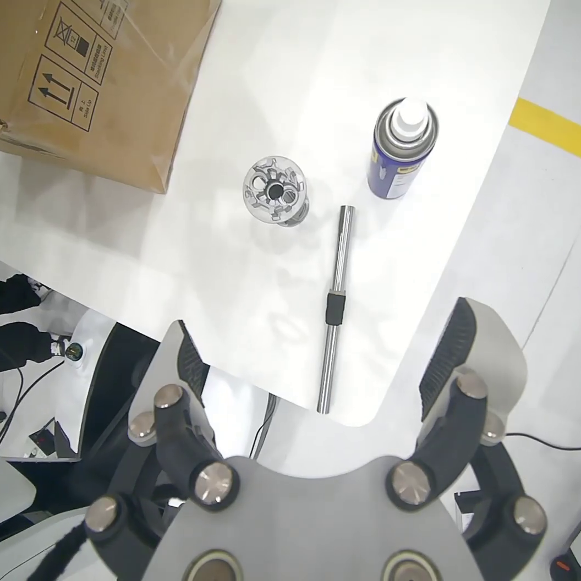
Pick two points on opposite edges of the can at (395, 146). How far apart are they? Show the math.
Real span ≈ 4.4 cm
Edges: (373, 132), (423, 163)
Span in pixels = √((423 − 373)² + (163 − 132)²) = 59 px
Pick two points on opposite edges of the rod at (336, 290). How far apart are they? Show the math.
Real span ≈ 22.9 cm
Edges: (325, 414), (344, 205)
Span in pixels = √((344 − 325)² + (414 − 205)²) = 210 px
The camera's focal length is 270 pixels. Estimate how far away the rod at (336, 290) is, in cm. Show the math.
Distance from the camera = focal length × real span ÷ span in pixels = 270 × 22.9 ÷ 210 = 29.4 cm
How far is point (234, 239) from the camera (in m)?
0.303
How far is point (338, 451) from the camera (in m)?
0.931
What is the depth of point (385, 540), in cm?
4.9
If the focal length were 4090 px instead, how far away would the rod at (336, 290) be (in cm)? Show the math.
Distance from the camera = focal length × real span ÷ span in pixels = 4090 × 22.9 ÷ 210 = 446.0 cm
